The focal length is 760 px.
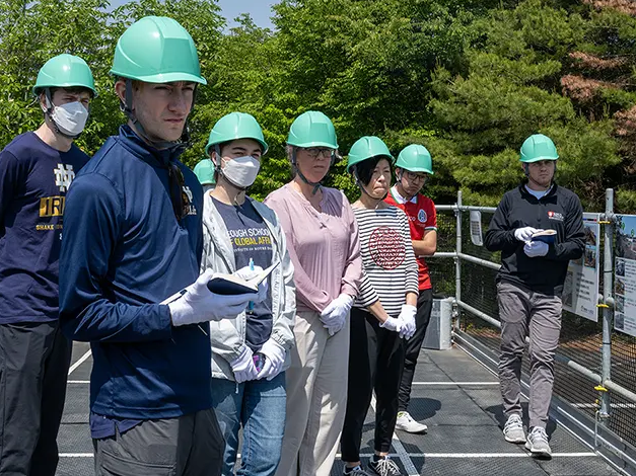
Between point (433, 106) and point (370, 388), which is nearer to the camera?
point (370, 388)

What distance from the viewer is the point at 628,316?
5465 mm

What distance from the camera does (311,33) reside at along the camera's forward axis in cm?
2635

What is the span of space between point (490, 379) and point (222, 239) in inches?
213

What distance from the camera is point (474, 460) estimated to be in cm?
561

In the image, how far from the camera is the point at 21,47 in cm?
2555

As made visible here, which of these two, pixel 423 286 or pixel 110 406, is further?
pixel 423 286

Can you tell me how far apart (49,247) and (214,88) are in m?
31.3

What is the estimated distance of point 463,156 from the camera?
61.2ft

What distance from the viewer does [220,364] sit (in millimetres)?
3441

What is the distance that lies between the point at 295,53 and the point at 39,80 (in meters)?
25.1

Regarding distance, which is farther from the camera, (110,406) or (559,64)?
(559,64)

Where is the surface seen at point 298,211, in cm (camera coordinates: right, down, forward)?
(-11, -15, 425)

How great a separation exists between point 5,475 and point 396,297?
2573 millimetres

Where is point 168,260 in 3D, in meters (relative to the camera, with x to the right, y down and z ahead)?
(-0.42, 0.06, 2.14)

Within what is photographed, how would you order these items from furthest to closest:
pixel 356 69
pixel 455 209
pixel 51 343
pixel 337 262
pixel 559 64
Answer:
pixel 356 69 > pixel 559 64 > pixel 455 209 > pixel 337 262 > pixel 51 343

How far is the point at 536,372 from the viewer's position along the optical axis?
5874mm

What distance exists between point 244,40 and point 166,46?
143 ft

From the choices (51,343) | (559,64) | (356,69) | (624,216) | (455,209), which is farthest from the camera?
(356,69)

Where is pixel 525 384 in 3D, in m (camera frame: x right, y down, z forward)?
(1.96, 1.38, 7.31)

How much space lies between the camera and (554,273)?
594 cm

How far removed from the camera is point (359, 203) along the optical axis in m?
5.18

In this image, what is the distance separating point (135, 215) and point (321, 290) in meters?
2.27
